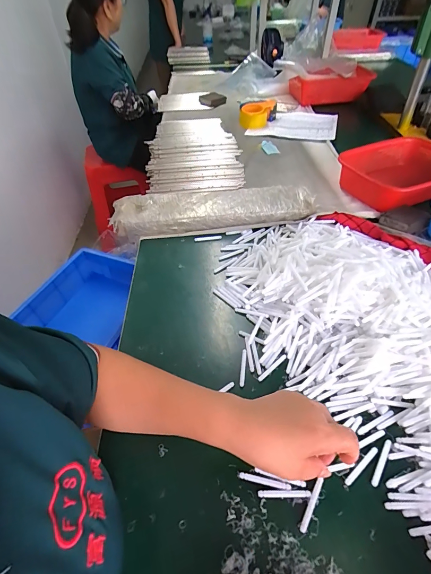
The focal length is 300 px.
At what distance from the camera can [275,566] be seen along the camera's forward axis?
0.302m

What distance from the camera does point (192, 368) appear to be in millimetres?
453

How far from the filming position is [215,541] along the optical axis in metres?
0.317

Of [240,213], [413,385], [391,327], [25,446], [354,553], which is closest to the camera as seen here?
[25,446]

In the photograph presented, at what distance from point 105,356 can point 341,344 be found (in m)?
0.333

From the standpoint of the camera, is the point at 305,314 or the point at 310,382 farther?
the point at 305,314

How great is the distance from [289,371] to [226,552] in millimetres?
222

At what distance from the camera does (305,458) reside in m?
0.292

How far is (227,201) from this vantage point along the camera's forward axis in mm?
686

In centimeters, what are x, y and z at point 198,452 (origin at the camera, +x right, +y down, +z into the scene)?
(-2.2, 20.6, 37.7)

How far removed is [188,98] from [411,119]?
834mm

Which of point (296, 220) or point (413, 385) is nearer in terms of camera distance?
point (413, 385)

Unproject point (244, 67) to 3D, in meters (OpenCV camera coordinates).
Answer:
(0.137, -1.041, 1.431)

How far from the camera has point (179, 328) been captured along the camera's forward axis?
1.648 feet

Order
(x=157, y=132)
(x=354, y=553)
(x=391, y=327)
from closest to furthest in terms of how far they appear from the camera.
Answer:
(x=354, y=553) → (x=391, y=327) → (x=157, y=132)

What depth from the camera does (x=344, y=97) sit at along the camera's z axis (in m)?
1.182

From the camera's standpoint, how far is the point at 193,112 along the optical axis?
3.904 feet

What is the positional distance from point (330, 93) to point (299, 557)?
4.542 feet

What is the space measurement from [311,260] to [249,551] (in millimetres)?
413

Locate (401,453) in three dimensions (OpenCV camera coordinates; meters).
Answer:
(0.225, 0.203, 0.368)

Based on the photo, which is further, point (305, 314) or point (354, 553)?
point (305, 314)

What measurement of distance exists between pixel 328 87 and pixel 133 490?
139.0 cm

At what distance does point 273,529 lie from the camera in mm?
323
